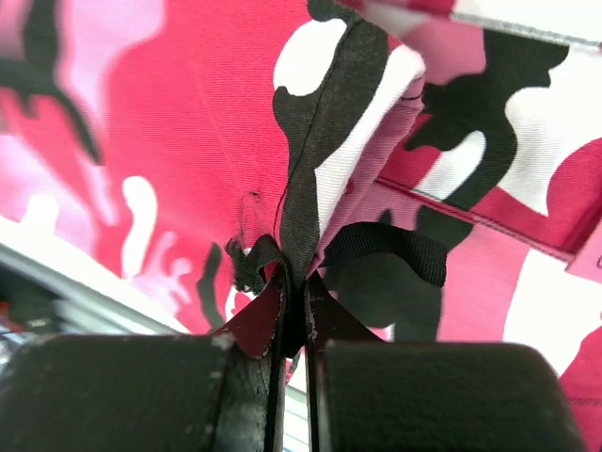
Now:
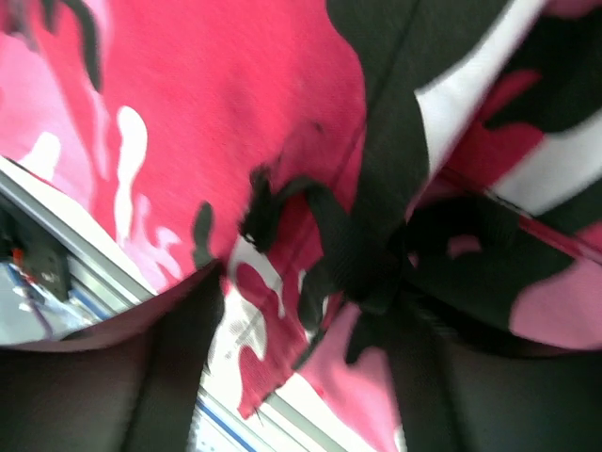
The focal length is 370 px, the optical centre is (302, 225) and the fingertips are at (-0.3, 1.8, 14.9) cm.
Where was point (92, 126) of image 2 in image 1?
[90, 188]
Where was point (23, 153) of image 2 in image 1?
[20, 214]
